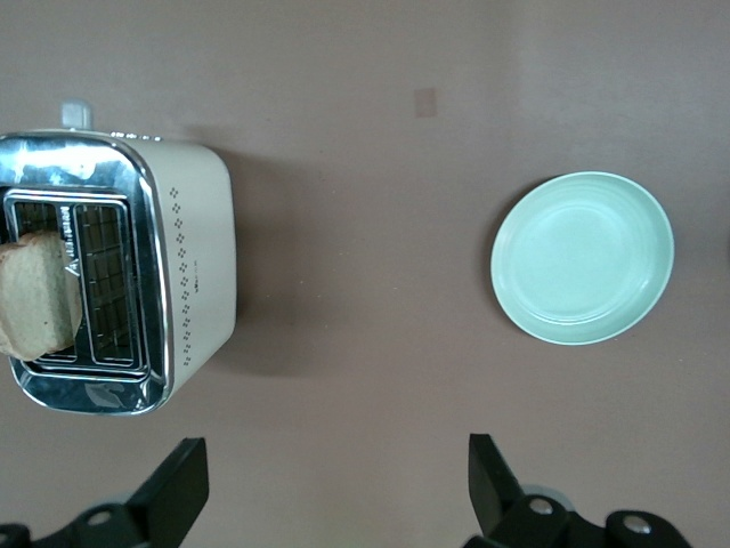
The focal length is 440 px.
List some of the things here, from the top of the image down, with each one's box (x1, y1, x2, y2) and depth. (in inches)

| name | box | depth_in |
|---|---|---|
| silver toaster | [0, 130, 236, 414] | 13.8 |
| mint green plate | [490, 172, 674, 345] | 19.9 |
| bread slice | [0, 232, 82, 361] | 14.4 |

